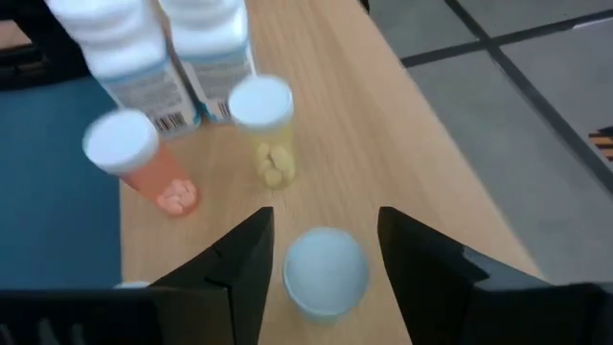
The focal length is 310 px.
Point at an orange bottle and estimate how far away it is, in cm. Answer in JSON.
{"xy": [124, 149], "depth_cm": 11.9}
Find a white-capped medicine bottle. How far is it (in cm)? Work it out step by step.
Position in the image: (113, 28)
Endpoints: (98, 79), (164, 36)
Size in pixels = √((164 − 98)² + (79 − 36)²) = 79 px
True size ≈ 3.7 cm
Depth = focal length × true size / size in pixels = 310 × 3.7 / 79 = 14.5 cm
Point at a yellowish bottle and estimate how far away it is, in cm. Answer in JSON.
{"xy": [261, 100], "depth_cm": 12.8}
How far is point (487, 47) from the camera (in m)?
1.56
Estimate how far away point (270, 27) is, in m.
0.24
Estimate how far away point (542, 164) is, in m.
1.23
